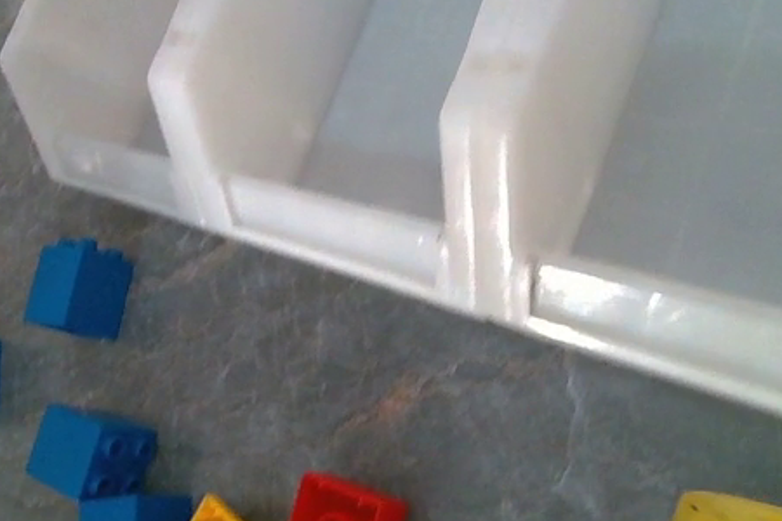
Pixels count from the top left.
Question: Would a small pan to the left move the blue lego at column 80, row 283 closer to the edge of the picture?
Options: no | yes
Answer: no

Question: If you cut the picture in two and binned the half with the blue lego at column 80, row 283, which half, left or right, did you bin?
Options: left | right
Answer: left

